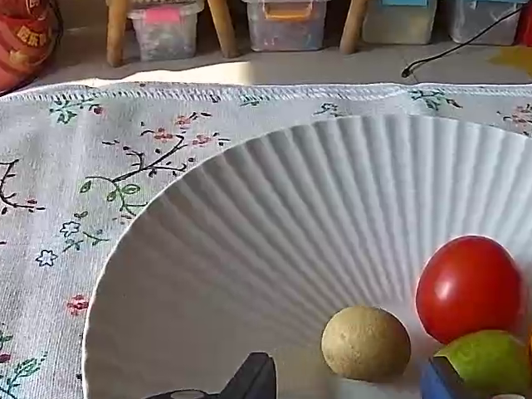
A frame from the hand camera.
If the white ribbed plate at x=349, y=192 were pushed directly away from the centre of the photo, which way would it move in the image, right or left?
Answer: right
Suppose the red tomato at x=467, y=288 leans over sideways onto the tan round fruit at x=366, y=343. Which side of the red tomato at x=467, y=288 should be propped, right or left, camera's view?
Answer: left
If a person has spotted the red tomato at x=467, y=288, is looking rightward in the picture the right advice for finding the tan round fruit at x=366, y=343?
Answer: no
